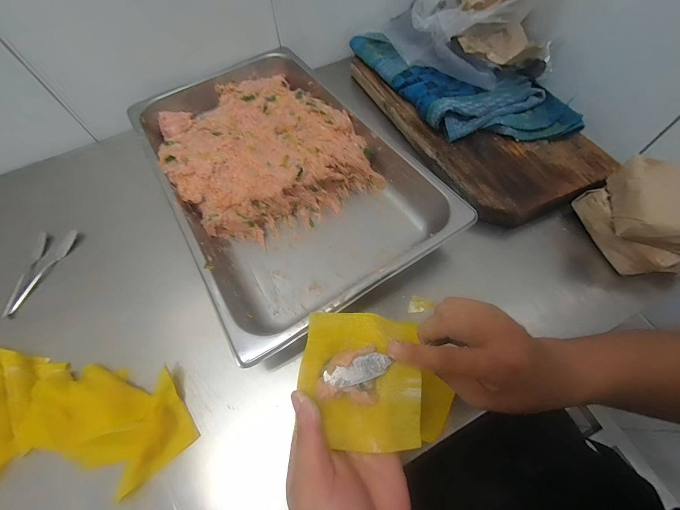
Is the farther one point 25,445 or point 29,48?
point 29,48

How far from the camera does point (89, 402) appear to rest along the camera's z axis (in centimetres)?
30.8

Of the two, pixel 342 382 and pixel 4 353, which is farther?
pixel 4 353

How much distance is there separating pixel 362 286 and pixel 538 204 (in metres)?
0.289

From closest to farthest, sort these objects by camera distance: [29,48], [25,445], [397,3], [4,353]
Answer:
[25,445]
[4,353]
[29,48]
[397,3]

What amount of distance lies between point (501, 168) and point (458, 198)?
12.1 centimetres

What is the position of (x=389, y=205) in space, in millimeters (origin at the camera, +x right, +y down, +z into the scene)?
(75, -76, 441)

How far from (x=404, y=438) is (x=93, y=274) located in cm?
49.6

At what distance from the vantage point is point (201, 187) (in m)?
0.405

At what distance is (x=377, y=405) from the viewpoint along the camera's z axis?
221 millimetres

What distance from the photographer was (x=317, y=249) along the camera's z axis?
1.366 feet

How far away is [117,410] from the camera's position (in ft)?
1.002

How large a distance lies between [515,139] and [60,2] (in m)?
0.750

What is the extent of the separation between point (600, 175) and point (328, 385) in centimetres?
48.0

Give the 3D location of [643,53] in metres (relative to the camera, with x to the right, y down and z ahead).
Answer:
(0.502, -0.334, 0.478)

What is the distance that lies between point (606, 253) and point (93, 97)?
2.862 ft

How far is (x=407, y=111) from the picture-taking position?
498 mm

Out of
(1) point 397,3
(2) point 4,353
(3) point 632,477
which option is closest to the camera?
(2) point 4,353

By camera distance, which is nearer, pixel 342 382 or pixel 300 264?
pixel 342 382

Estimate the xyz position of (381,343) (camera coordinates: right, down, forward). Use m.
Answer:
(0.033, 0.071, 0.231)

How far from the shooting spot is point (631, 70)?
1.696 ft

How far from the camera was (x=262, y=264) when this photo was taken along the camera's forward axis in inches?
16.09

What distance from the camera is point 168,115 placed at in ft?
1.733
